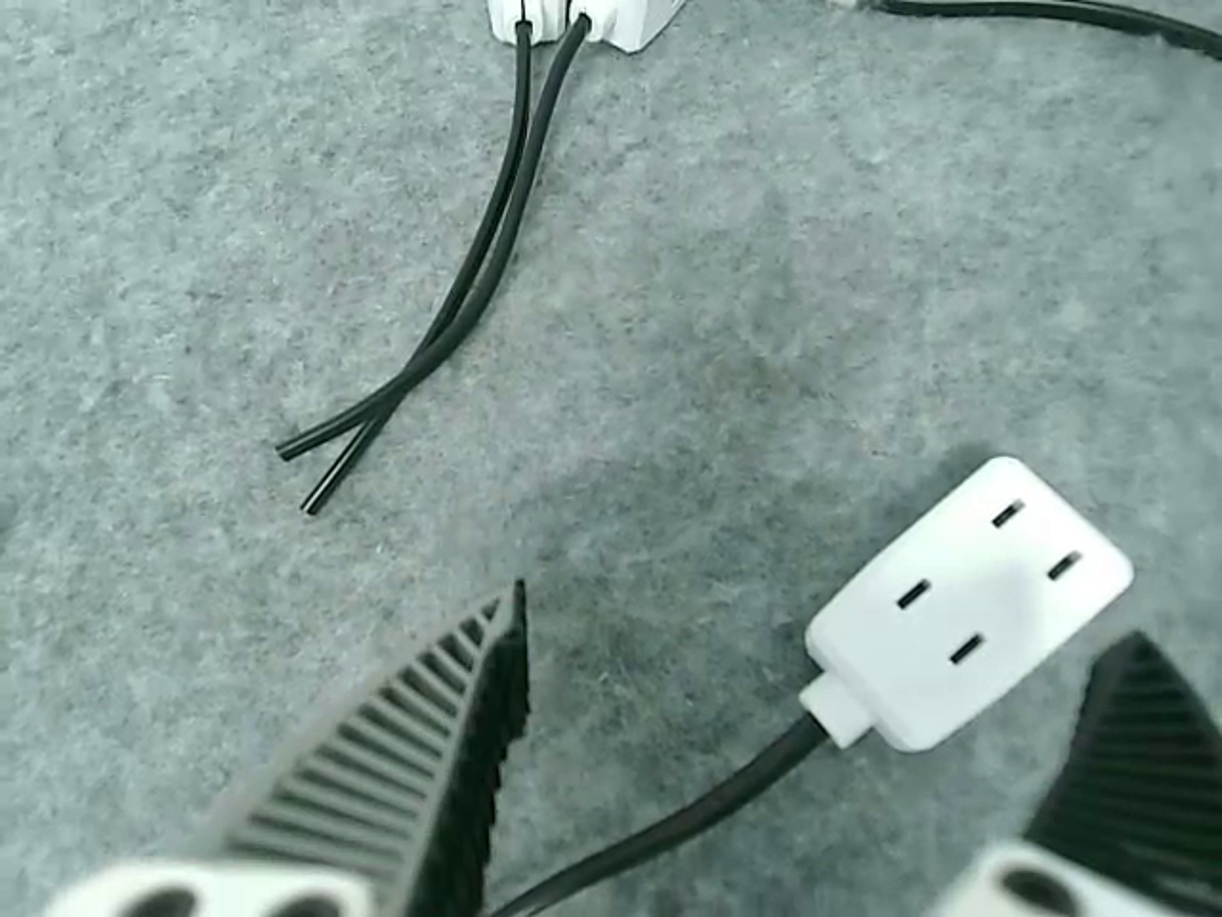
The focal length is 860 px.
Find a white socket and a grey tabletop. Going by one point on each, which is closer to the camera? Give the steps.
White socket: pixel (965, 600), depth ≈ 14.6 cm
Grey tabletop: pixel (802, 247), depth ≈ 19.7 cm
Compare the depths: 14.6 < 19.7
Closer: white socket
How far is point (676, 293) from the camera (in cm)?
19.8
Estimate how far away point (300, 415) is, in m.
0.20
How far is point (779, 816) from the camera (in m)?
0.16
